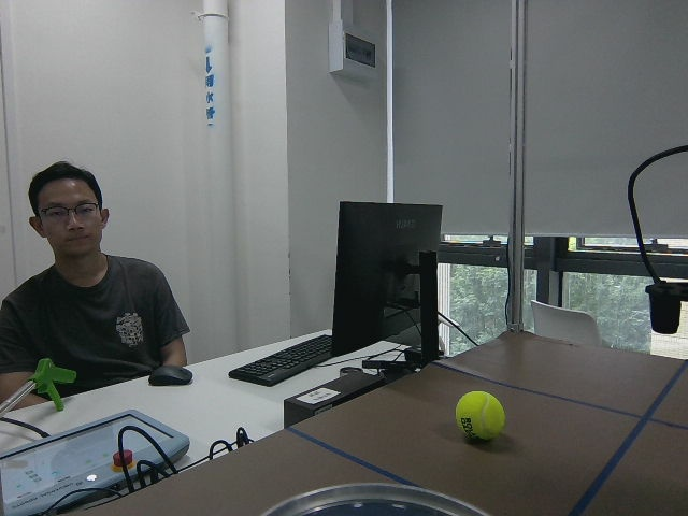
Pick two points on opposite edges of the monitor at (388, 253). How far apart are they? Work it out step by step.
Real size ~ 31.4 cm
Endpoints: (385, 338), (390, 203)
Apparent size = sqrt((390 - 385)**2 + (338 - 203)**2) = 135 px
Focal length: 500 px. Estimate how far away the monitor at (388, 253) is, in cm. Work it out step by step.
Depth = focal length * real size / apparent size = 500 * 31.4 / 135 = 116.3 cm
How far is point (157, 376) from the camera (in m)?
1.243
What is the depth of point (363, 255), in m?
1.055
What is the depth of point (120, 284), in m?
1.485
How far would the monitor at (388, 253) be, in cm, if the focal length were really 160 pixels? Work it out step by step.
Depth = focal length * real size / apparent size = 160 * 31.4 / 135 = 37.2 cm
